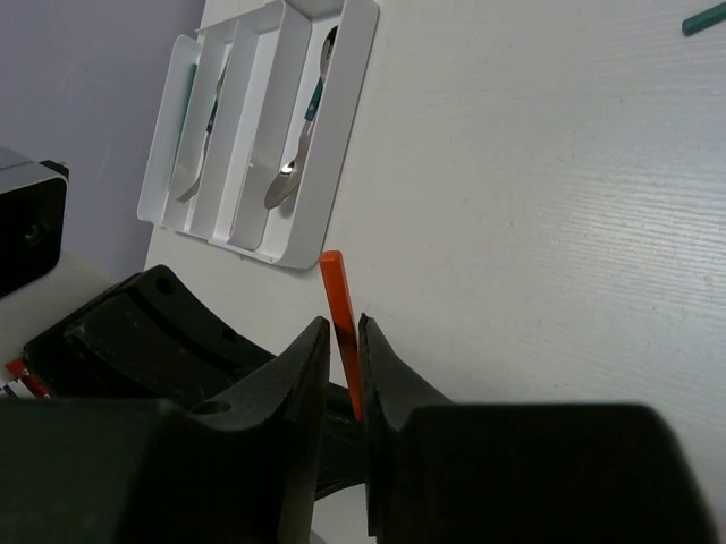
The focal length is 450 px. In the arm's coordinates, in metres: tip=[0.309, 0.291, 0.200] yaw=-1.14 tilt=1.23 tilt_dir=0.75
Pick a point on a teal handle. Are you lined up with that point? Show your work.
Teal handle: at (697, 23)
Where the gripper would land if lowered straight down: (344, 328)
Gap right in the image ≈ 0.103 m
Gap up in the image ≈ 0.178 m
Image right, in the arm's axes = (cos(yaw), sin(yaw)) = (cos(-1.14), sin(-1.14)) = (0.418, -0.909)
Image up, in the arm's axes = (-sin(yaw), cos(yaw)) = (0.909, 0.418)
Move = gap right * image right + gap up * image up = 0.103 * (0.418, -0.909) + 0.178 * (0.909, 0.418) = (0.205, -0.019) m
Goal = tip + move = (0.309, 0.291) + (0.205, -0.019) = (0.514, 0.272) m
Distance to move = sqrt(0.205^2 + (-0.019)^2) = 0.206 m
Lined up (within 0.02 m)? 0.206 >= 0.02, so no
